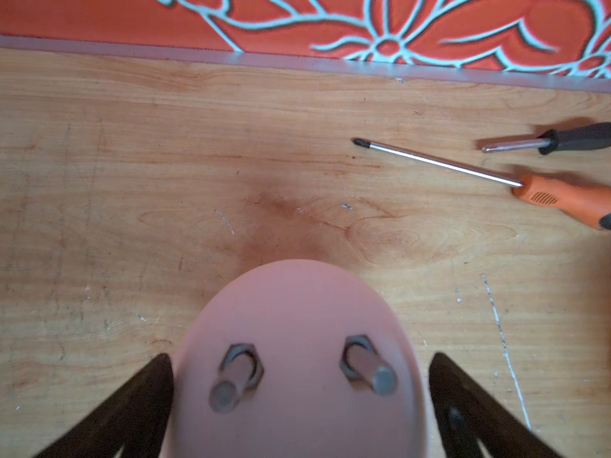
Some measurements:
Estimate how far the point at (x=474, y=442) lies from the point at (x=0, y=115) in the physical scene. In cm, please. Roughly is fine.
Roughly 37 cm
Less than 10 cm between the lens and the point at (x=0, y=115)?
Nope
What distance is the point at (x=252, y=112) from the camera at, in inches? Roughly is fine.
Roughly 9 in
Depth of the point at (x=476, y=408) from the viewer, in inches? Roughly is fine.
Roughly 3 in
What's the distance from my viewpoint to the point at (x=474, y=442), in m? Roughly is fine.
Roughly 0.08 m
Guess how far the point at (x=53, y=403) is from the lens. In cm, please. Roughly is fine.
Roughly 17 cm
